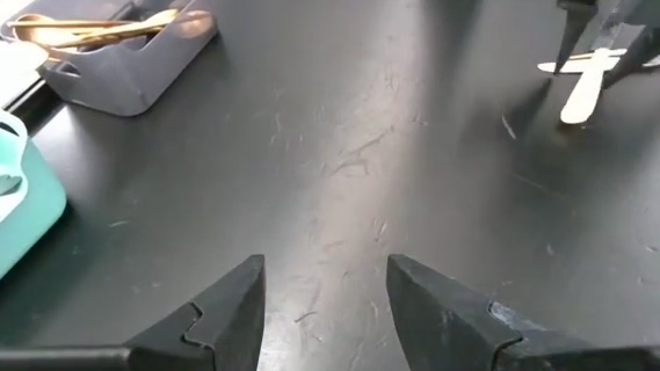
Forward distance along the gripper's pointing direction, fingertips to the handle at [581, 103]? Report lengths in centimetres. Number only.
25.1

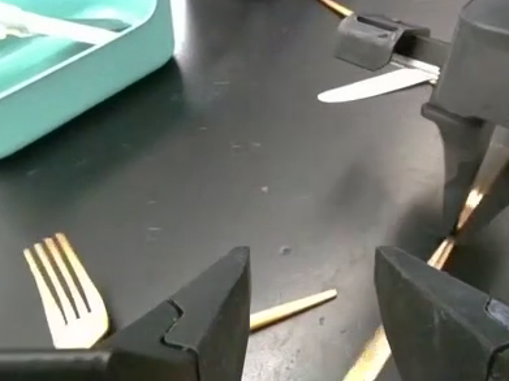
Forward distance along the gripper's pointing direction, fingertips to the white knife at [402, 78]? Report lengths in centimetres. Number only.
23.5

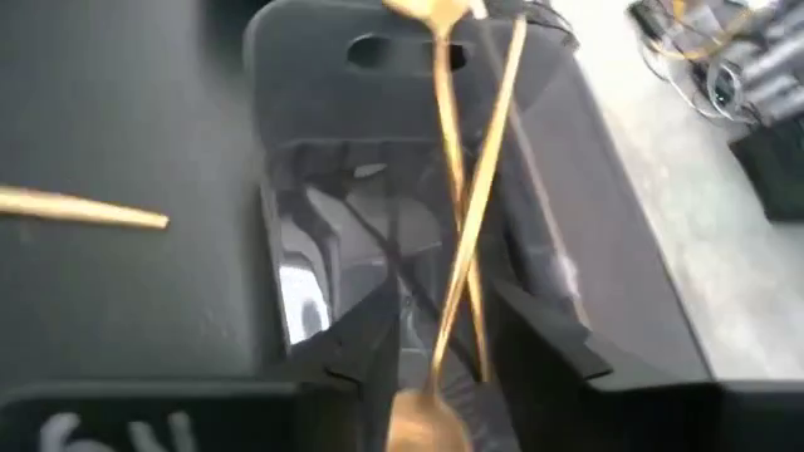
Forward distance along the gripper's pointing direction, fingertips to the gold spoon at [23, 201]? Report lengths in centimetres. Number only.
5.1

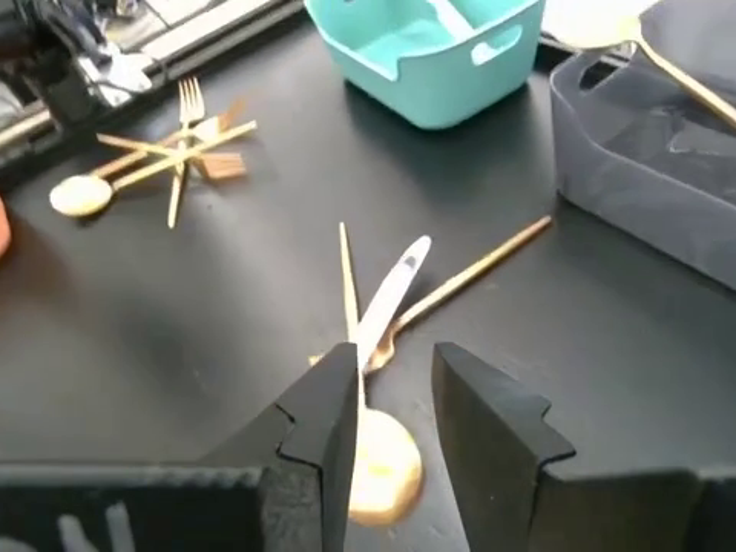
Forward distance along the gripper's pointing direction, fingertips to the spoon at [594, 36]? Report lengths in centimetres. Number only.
25.2

